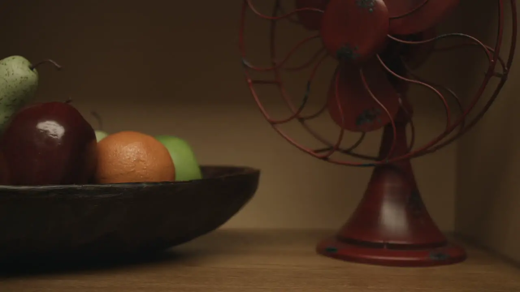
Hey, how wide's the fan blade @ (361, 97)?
Close to 69 mm.
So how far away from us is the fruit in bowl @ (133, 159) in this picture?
The fruit in bowl @ (133, 159) sits about 806 mm away.
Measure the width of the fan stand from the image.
I'd estimate 142 mm.
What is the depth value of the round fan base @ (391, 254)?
It's about 806 mm away.
